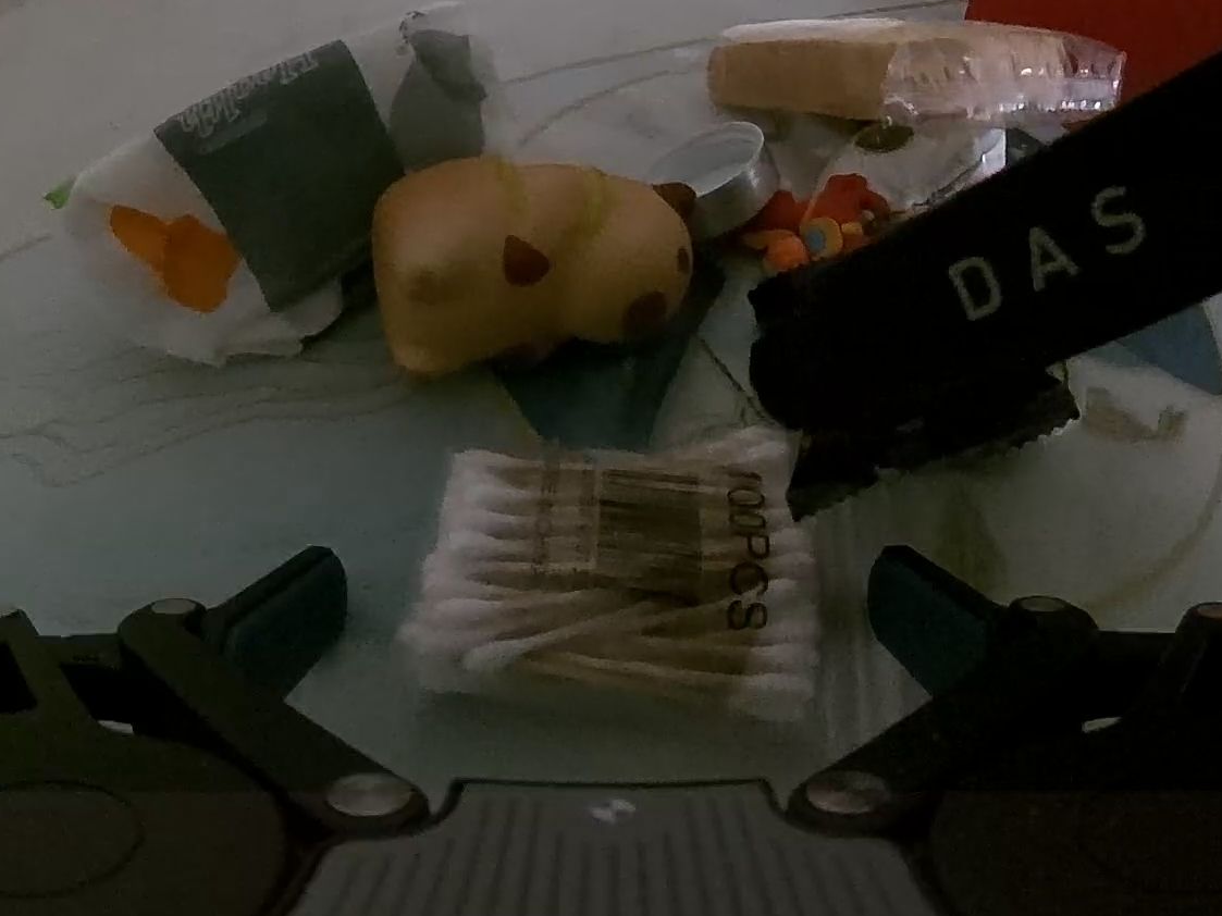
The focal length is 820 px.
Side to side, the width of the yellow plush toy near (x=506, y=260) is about 5 centimetres.
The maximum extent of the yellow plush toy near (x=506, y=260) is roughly 8 centimetres.
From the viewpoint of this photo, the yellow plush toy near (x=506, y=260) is 19 centimetres away.
